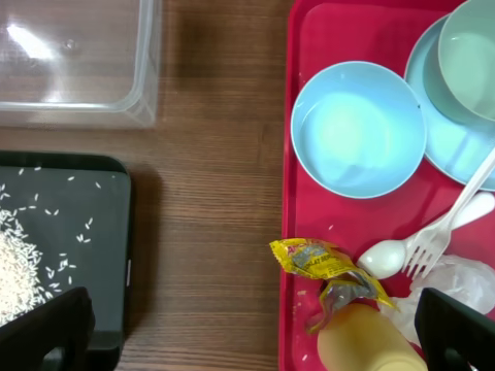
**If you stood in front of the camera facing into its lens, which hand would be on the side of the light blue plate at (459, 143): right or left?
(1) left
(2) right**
1

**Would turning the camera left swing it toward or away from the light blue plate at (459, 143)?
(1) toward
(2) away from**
2

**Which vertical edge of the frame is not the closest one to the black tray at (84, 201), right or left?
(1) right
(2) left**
1

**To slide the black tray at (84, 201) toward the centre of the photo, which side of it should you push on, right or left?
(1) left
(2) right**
1

